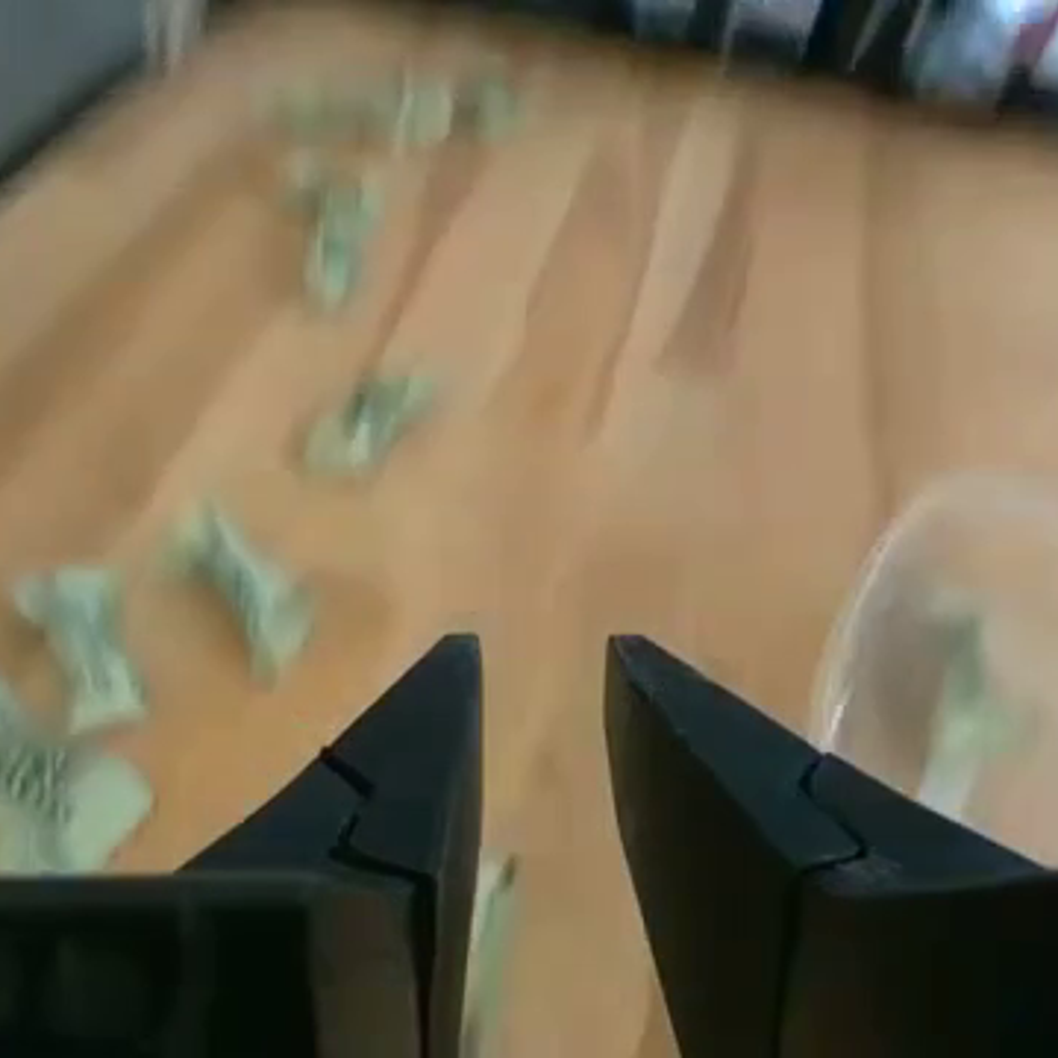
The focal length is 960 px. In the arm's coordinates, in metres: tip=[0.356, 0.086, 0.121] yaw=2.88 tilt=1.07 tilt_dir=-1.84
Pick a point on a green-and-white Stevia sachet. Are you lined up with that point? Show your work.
Green-and-white Stevia sachet: pixel (57, 794)
Going straight down, the gripper lands at: (506, 1014)
Error right in the image ≈ -0.109 m
Error up in the image ≈ 0.044 m
Image right, in the arm's axes = (cos(yaw), sin(yaw)) = (cos(2.88), sin(2.88)) = (-0.966, 0.259)
Image up, in the arm's axes = (-sin(yaw), cos(yaw)) = (-0.259, -0.966)
Move = error right × image right + error up × image up = -0.109 × (-0.966, 0.259) + 0.044 × (-0.259, -0.966) = (0.094, -0.071) m
Goal = tip + move = (0.356, 0.086) + (0.094, -0.071) = (0.450, 0.015) m
Distance to move = √(0.094² + (-0.071)²) = 0.118 m
Lined up (within 0.02 m)? 0.118 ≥ 0.02, so no
